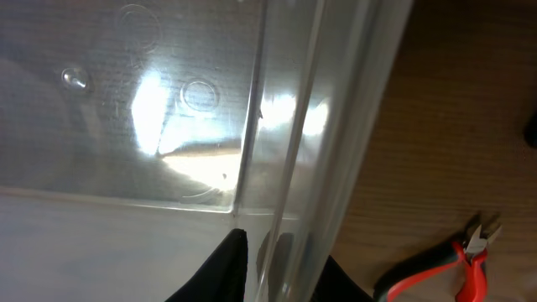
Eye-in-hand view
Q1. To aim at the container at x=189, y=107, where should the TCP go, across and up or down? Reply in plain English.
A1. Slide 1.6 inches left and 1.3 inches up.

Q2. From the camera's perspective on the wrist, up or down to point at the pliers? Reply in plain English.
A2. Down from the camera's view.

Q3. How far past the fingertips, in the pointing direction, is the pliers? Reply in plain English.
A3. 2.9 inches along the approach axis.

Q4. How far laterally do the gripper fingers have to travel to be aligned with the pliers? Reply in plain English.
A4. Probably 5.4 inches right.

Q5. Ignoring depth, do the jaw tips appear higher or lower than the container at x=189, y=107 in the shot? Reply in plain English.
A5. The jaw tips are lower in the shot.

